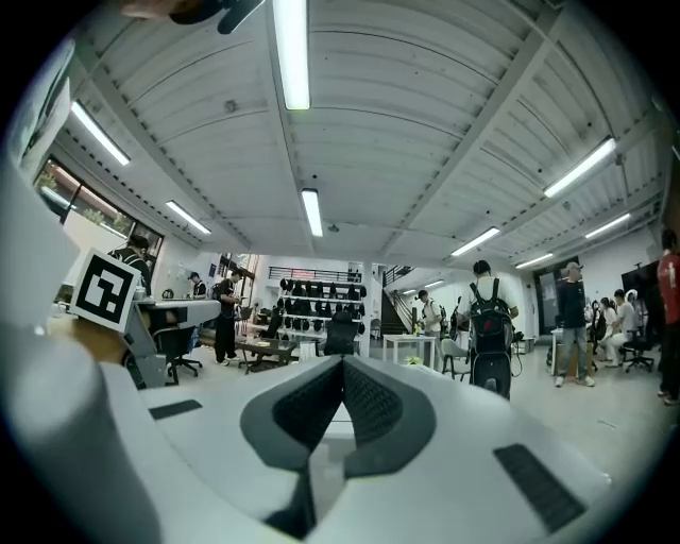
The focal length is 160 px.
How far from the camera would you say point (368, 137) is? 1.42 m.
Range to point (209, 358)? 2.33 m.
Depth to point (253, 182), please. 2.07 m.
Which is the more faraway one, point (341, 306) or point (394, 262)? Point (394, 262).
